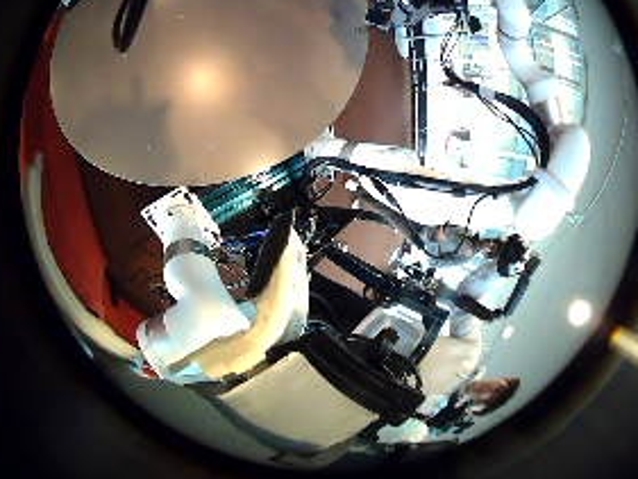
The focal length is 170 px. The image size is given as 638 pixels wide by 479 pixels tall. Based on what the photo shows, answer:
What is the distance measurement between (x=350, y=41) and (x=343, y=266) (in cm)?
87.8

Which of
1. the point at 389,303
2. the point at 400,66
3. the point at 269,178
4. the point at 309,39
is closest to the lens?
the point at 309,39

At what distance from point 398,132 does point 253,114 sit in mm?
2585

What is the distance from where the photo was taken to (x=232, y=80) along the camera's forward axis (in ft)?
0.643

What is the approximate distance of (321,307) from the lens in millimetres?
736

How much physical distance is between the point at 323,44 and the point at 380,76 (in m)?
1.802

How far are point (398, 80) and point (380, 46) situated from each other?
654 millimetres

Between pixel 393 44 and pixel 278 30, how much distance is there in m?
2.431

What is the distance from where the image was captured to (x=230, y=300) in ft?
0.755

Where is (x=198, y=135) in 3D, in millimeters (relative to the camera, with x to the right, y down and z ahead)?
(-219, -155, 227)

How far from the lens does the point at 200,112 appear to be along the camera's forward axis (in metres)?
0.204

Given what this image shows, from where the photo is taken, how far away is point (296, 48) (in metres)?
0.208

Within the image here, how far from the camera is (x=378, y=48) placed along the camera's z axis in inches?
38.88

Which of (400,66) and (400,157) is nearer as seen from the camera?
(400,157)

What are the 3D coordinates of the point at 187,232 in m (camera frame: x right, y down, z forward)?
(-0.246, 0.012, 0.294)

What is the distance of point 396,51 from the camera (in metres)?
1.153

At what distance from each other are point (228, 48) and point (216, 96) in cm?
9.4

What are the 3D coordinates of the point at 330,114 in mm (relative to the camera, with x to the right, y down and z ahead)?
(27, -321, 369)

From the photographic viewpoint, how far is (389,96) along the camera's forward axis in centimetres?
152.3

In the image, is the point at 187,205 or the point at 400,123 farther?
the point at 400,123

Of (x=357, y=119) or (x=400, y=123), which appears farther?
(x=400, y=123)

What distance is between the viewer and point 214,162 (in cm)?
27.5

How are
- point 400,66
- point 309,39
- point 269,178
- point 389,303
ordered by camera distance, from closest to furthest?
point 309,39
point 269,178
point 389,303
point 400,66
